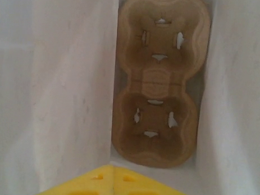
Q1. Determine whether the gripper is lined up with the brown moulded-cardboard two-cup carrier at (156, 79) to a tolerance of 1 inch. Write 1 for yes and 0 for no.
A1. 0

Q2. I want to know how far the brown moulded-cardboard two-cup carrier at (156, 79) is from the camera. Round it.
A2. 11 inches.

